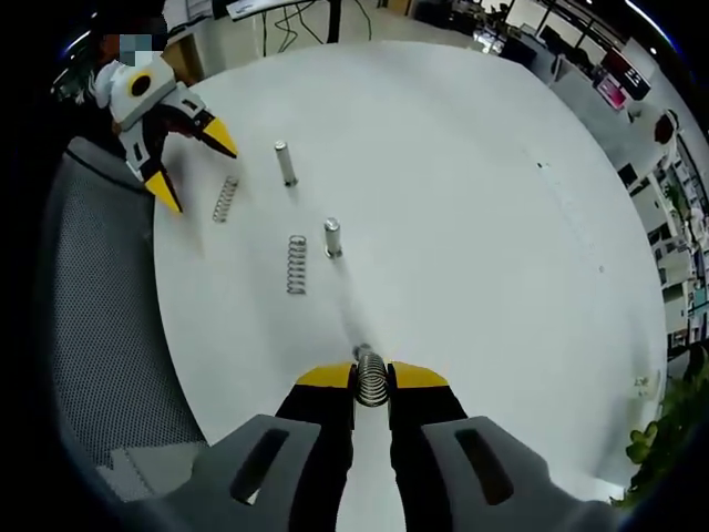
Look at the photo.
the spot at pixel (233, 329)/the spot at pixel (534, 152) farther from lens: the spot at pixel (534, 152)
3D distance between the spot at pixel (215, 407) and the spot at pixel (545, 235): 44.2 centimetres
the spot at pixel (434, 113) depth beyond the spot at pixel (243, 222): 8.5 centimetres
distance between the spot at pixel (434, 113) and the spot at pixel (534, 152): 20.7 centimetres
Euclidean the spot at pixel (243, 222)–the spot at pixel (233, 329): 10.9 centimetres
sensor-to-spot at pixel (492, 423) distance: 5.0 centimetres
